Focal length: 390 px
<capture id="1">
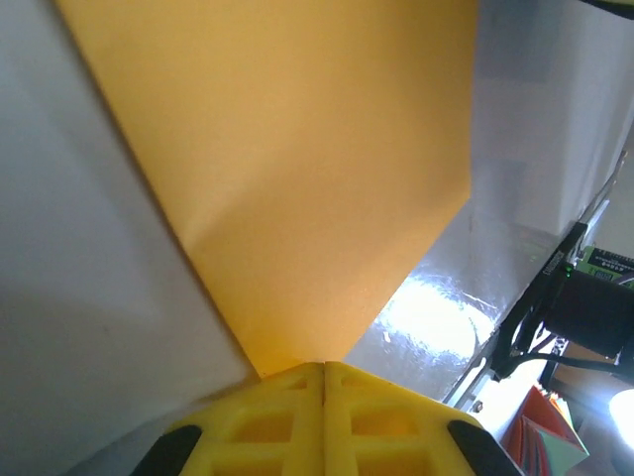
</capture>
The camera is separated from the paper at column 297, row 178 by 0.076 m.
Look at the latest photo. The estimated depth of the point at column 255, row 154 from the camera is 0.066 m.
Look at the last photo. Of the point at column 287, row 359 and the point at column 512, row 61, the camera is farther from the point at column 512, row 61.
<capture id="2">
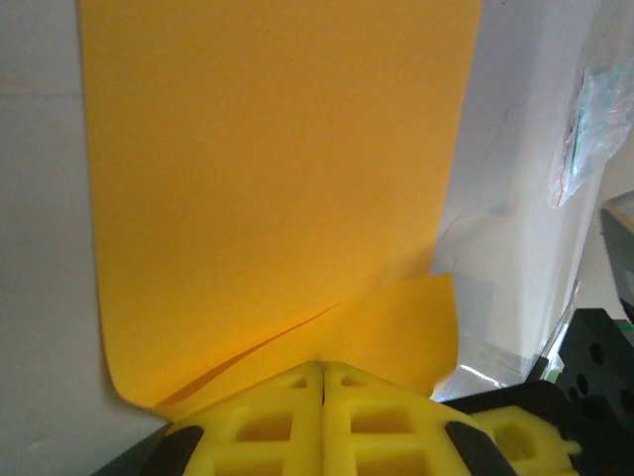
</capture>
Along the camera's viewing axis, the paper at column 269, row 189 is 0.070 m out.
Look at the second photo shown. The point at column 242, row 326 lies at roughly 0.074 m from the camera.
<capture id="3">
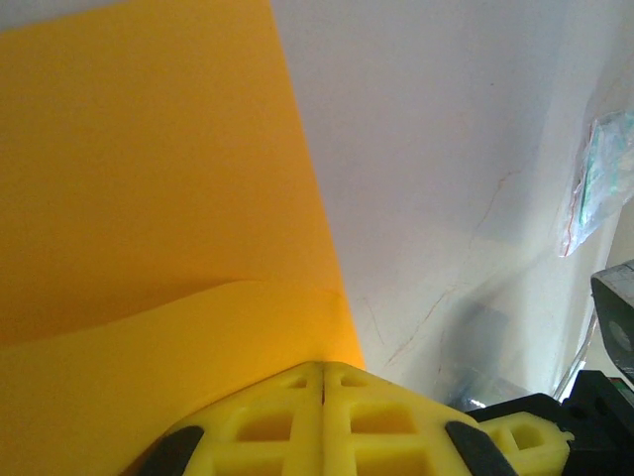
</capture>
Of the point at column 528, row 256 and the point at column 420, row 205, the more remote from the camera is the point at column 528, row 256.
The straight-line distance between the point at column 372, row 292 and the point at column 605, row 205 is 0.306 m.
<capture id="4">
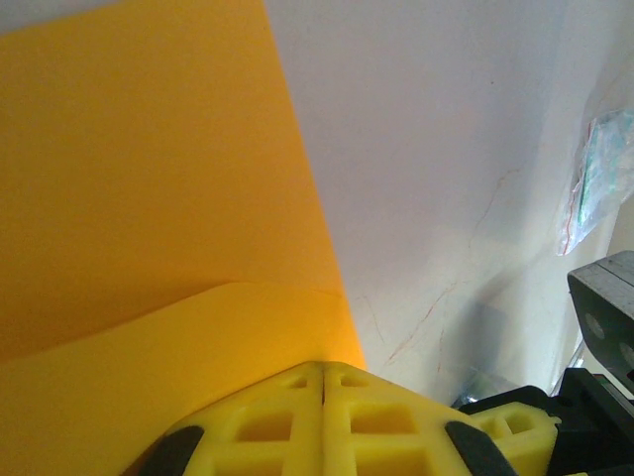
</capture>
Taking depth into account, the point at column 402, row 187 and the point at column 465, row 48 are 0.044 m apart.
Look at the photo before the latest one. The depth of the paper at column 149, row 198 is 0.055 m.
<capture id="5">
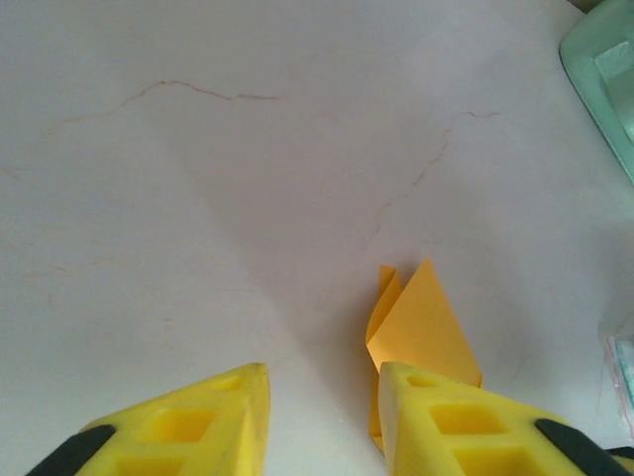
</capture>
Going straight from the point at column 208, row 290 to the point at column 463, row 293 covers 0.188 m.
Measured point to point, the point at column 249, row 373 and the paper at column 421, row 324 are 0.190 m apart.
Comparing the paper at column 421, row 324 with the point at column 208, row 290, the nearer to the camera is the point at column 208, row 290.
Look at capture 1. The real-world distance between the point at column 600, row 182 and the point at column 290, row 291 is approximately 0.474 m.
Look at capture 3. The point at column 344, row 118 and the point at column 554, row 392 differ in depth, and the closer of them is the point at column 344, row 118.
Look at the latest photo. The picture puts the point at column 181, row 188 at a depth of 0.209 m.
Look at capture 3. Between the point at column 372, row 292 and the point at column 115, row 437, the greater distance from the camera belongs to the point at column 372, row 292.
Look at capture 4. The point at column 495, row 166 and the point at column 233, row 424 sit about 0.127 m from each other.
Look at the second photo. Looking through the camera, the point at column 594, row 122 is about 0.283 m away.
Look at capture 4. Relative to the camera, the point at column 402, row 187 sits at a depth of 0.102 m.
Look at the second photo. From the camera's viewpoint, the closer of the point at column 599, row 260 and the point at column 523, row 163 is the point at column 523, row 163.
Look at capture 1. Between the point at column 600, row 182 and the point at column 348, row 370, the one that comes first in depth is the point at column 348, row 370.
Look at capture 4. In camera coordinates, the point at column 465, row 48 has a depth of 0.107 m.
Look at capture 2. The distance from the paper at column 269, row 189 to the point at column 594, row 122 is 0.310 m.
